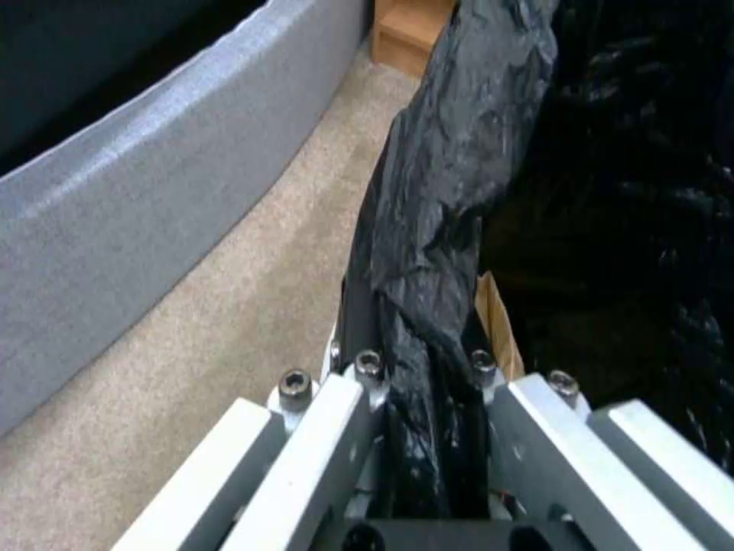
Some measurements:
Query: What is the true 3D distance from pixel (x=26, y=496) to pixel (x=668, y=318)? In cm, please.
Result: about 57.7 centimeters
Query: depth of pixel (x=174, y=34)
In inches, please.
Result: about 16.6 inches
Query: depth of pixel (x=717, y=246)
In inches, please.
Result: about 7.6 inches
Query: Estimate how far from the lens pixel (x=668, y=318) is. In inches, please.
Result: about 8.5 inches
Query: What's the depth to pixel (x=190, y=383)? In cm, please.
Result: about 45.2 centimeters
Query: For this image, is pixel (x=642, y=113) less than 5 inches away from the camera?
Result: nope
